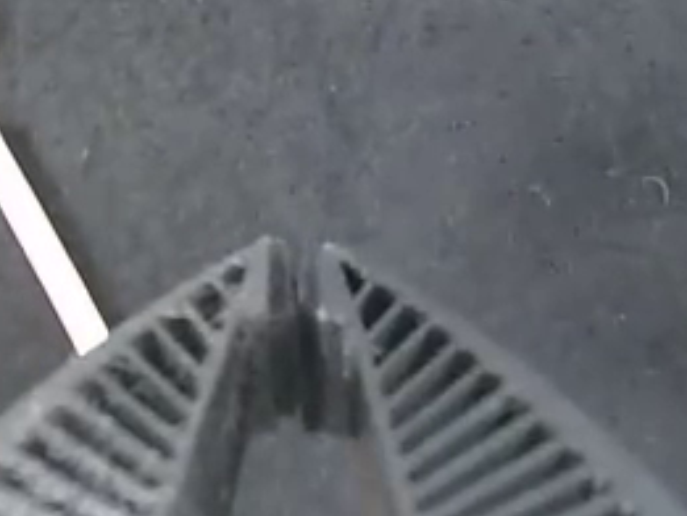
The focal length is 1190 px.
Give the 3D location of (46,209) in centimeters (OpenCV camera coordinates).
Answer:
(-5.1, -0.8, 20.5)

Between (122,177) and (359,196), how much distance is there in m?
0.041

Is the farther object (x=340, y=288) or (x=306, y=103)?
(x=306, y=103)

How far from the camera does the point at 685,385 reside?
0.584 feet

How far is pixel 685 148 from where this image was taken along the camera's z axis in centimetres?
18.5

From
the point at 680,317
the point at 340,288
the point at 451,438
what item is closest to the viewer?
the point at 451,438

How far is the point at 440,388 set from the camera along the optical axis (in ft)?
0.364

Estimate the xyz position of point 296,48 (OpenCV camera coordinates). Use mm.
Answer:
(-8, -36, 202)

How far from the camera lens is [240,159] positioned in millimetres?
200

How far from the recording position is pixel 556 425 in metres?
0.104

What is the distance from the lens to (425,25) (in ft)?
0.648

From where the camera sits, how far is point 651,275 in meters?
0.182

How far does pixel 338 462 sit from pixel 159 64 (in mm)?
74

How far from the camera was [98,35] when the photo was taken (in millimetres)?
210

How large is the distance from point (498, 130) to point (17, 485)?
0.112 metres

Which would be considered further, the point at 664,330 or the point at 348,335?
the point at 664,330

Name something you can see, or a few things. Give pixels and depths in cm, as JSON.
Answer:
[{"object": "single chopstick", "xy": [43, 238], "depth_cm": 20.2}]

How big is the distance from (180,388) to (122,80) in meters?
0.105
